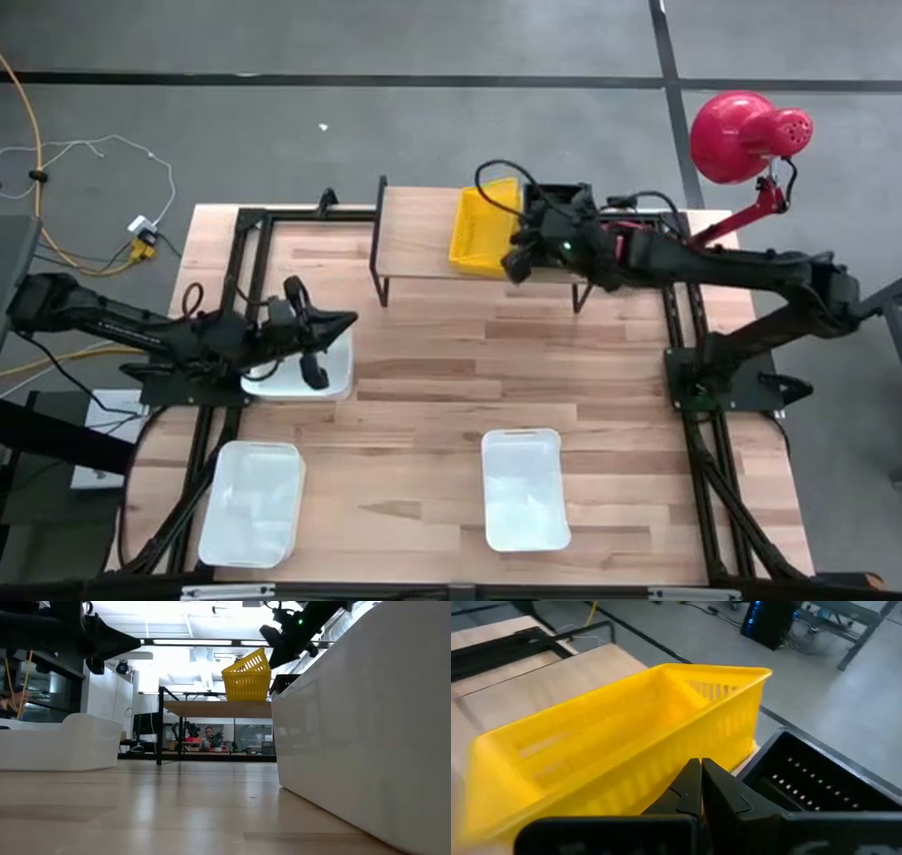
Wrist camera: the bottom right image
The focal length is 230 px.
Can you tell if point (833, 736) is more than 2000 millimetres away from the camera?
No.

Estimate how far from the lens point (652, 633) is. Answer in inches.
89.7 inches.

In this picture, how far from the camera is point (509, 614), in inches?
84.9 inches.

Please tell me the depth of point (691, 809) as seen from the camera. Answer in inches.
2.4 inches.

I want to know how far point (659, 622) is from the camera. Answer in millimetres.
2462 millimetres.

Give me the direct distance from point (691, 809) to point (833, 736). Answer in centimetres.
193.7 centimetres.

